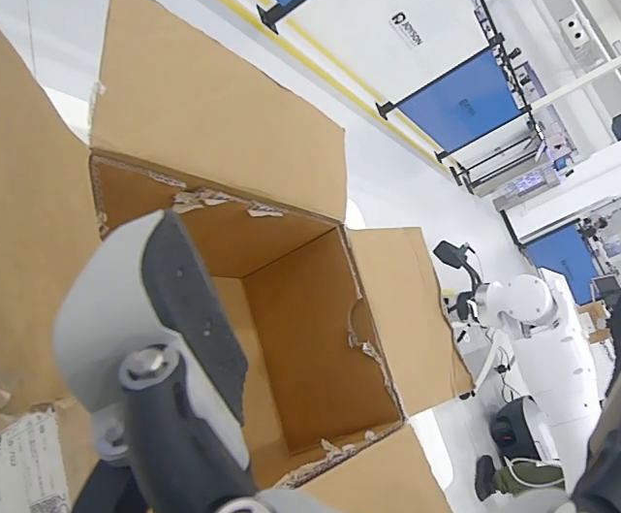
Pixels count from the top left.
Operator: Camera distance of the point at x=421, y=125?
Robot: I'd estimate 4.01 m.
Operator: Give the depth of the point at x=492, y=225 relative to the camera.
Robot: It's roughly 5.70 m from the lens.
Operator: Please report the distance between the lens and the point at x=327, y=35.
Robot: The camera is 2.80 m from the point at x=327, y=35.
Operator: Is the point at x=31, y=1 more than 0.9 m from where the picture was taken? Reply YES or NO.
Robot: YES
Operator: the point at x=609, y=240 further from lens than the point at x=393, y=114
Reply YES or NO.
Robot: YES
